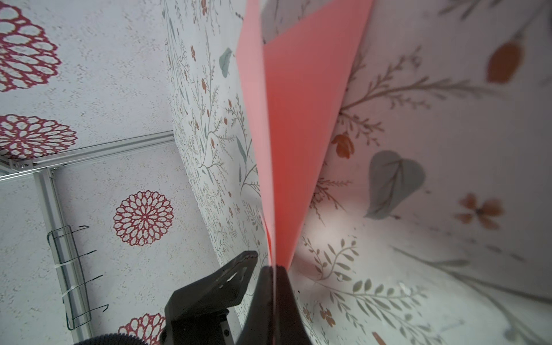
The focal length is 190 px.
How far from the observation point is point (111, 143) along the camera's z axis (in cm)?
64.4

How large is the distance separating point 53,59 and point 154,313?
2.127ft

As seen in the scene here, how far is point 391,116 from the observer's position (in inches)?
2.77

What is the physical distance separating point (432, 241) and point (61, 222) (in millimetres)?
816

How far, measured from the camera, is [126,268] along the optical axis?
0.591 metres

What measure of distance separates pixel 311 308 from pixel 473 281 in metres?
0.136

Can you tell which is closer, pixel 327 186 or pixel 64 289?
pixel 327 186

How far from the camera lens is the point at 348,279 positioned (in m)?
0.116

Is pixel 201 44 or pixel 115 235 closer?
pixel 201 44

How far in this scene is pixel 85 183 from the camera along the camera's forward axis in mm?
608

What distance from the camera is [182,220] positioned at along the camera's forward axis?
0.686 metres

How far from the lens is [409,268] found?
0.267 feet

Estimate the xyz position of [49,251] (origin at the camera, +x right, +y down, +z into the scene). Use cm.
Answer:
(-61.0, 21.4, 52.1)

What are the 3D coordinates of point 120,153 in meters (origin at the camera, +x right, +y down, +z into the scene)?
(-0.533, -0.045, 0.666)

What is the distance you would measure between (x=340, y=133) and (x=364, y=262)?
0.065 metres

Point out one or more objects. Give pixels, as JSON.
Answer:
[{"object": "paper", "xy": [299, 104]}]

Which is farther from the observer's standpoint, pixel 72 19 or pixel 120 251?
pixel 120 251

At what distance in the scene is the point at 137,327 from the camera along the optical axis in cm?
56.3
